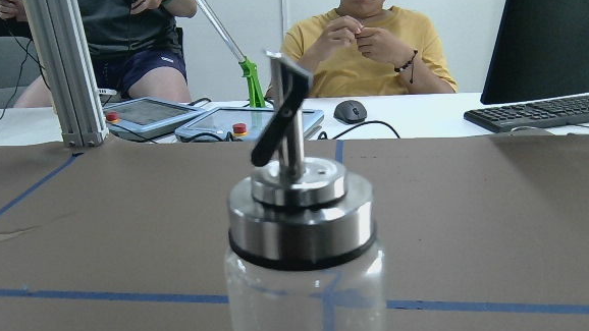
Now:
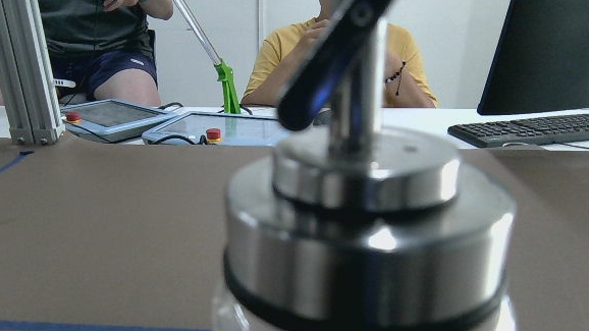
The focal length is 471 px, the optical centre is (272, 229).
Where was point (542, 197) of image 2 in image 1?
[531, 180]
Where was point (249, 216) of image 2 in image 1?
[239, 211]
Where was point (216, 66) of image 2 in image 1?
[240, 63]
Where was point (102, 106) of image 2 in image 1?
[137, 105]
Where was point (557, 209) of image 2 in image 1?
[542, 191]
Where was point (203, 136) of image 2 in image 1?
[229, 133]
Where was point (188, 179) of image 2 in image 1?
[216, 174]
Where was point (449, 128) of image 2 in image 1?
[465, 114]
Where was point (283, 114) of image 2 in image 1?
[254, 159]
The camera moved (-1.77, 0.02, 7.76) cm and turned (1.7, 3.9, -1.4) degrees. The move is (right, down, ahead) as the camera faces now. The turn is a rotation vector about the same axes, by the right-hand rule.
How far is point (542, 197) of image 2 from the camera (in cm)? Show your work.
In image 1: (531, 180)
Lens distortion: small
With the camera's turn undone = (531, 180) rotated by (-1.7, -3.9, 1.4) degrees = (491, 201)
Disparity in x = 491 - 542 = -51 px
Pixels from centre = 491 - 272 = 219 px
Depth = (focal length * move right - pixels from centre * move ahead) / disparity = (471 * (-1.77) - 219 * 7.76) / (-51) = (-833.67 - 1699.44) / (-51) = -2533.11 / (-51) = 49.7 cm
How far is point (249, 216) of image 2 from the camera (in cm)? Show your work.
In image 1: (239, 211)
Lens distortion: small
With the camera's turn undone = (239, 211) rotated by (-1.7, -3.9, 1.4) degrees = (207, 224)
Disparity in x = 207 - 249 = -42 px
Pixels from centre = 207 - 272 = -65 px
Depth = (focal length * move right - pixels from centre * move ahead) / disparity = (471 * (-1.77) - (-65) * 7.76) / (-42) = (-833.67 - (-504.4)) / (-42) = -329.27 / (-42) = 7.8 cm
